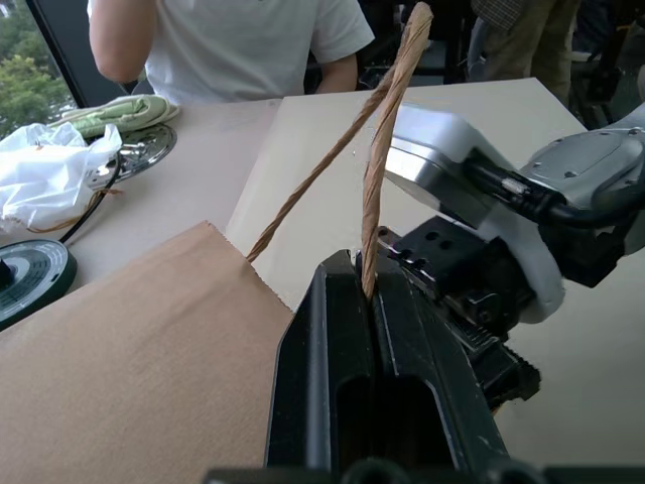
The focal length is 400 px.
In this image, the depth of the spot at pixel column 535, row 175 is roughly 170 millimeters.
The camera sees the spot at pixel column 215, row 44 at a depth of 689 millimeters.
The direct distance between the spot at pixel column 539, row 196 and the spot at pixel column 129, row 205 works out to 423 millimeters.
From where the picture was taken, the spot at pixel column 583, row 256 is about 161 millimeters away.
